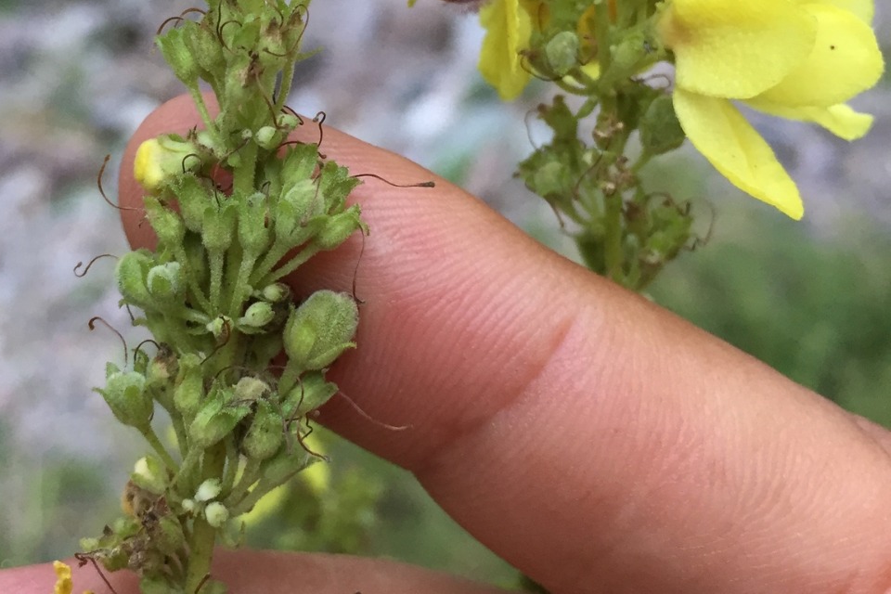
longest dimension the small yellow petal fragment at 737,149
Answer: 1.1 cm
